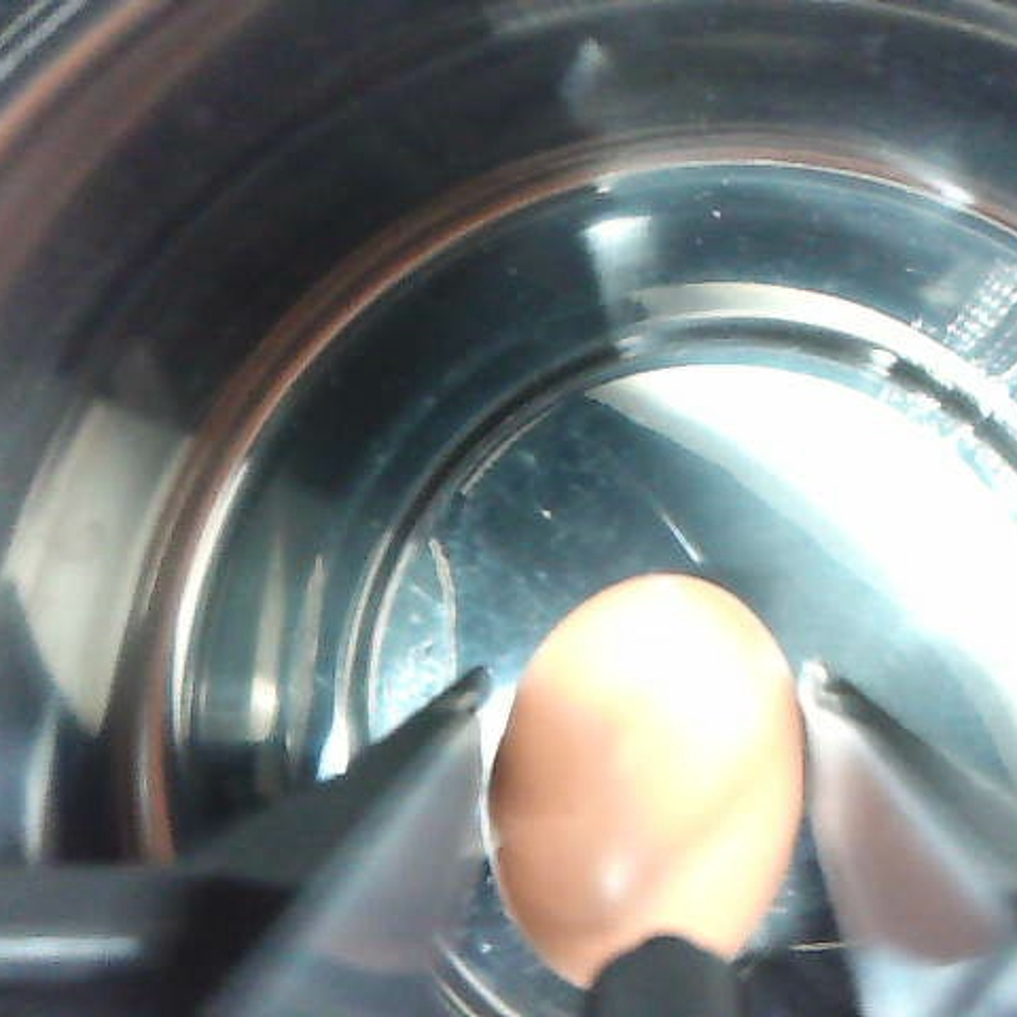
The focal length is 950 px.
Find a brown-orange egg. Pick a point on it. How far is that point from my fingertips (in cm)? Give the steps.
Where the fingertips would meet: pixel (651, 690), depth ≈ 13.4 cm
Brown-orange egg: pixel (647, 774), depth ≈ 10.8 cm
Ahead = object depth - fingertip depth = 10.8 - 13.4 = -2.6 cm
Right of the fingertips ≈ 0.0 cm
Down from the fingertips ≈ 0.4 cm
Distance = sqrt(ahead^2 + right^2 + down^2) = sqrt((-2.6)^2 + 0.0^2 + 0.4^2) = 2.6 cm
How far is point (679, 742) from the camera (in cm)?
10.9
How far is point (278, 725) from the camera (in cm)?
16.6
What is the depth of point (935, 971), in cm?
8.8
